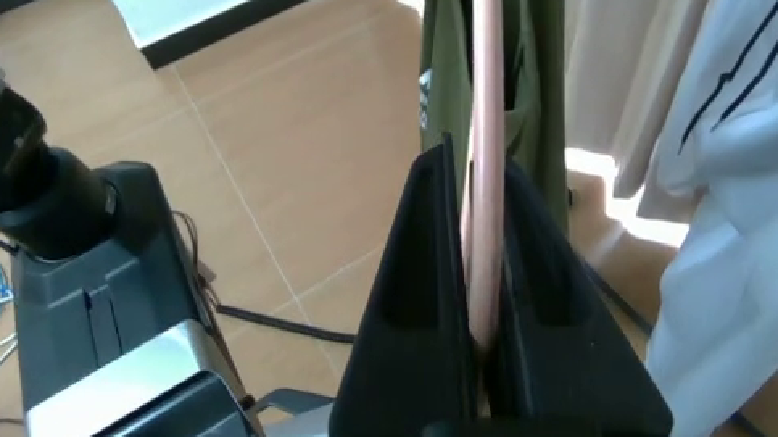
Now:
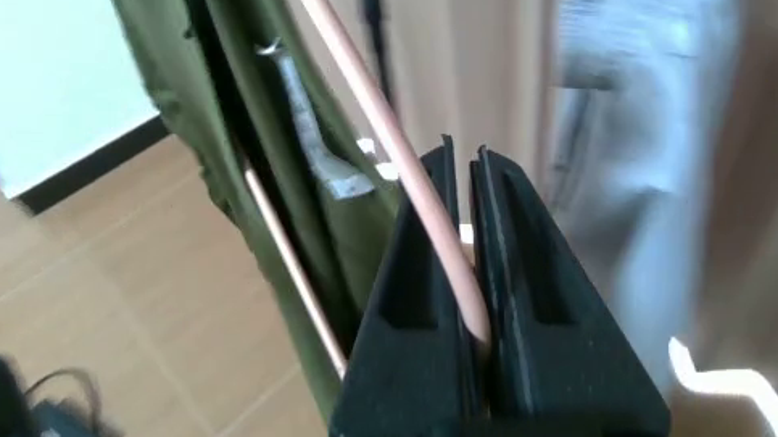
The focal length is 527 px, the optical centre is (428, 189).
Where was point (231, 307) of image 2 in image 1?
[323, 183]
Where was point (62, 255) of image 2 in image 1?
[176, 109]
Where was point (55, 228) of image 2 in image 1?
[171, 84]
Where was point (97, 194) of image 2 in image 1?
[212, 58]
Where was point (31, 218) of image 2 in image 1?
[153, 71]
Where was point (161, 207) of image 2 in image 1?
[269, 79]
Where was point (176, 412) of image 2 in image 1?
[264, 267]
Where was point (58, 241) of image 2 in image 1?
[174, 95]
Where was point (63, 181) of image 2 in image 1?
[183, 40]
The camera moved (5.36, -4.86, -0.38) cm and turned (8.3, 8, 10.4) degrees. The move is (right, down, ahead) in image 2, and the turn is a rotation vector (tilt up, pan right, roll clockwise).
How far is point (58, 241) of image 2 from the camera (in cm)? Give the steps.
In image 1: (174, 95)
Lens distortion: small
Without the rotation = (174, 95) rotated by (-8.3, -8, -10.4) degrees = (72, 225)
Shift in y = 225 - 241 = -16 px
Pixels from centre = 225 - 189 = 36 px
Depth = (focal length * move down - pixels from centre * move ahead) / shift = (527 * (-4.86) - 36 * (-0.38)) / (-16) = (-2561.22 - (-13.68)) / (-16) = -2547.54 / (-16) = 159.2 cm
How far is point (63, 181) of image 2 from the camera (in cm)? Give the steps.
In image 1: (183, 40)
Lens distortion: small
Without the rotation = (183, 40) rotated by (-8.3, -8, -10.4) degrees = (77, 166)
Shift in y = 166 - 181 = -15 px
Pixels from centre = 166 - 189 = -23 px
Depth = (focal length * move down - pixels from centre * move ahead) / shift = (527 * (-4.86) - (-23) * (-0.38)) / (-15) = (-2561.22 - 8.74) / (-15) = -2569.96 / (-15) = 171.3 cm
